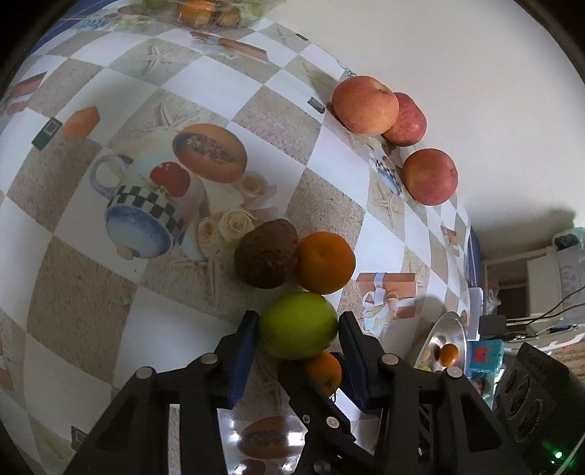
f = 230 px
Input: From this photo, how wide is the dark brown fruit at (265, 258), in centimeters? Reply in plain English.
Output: 3.2cm, roughly.
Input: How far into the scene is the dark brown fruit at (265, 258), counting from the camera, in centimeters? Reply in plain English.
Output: It's roughly 11.0cm from the lens.
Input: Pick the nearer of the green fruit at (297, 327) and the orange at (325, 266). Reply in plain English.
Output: The closer one is the green fruit.
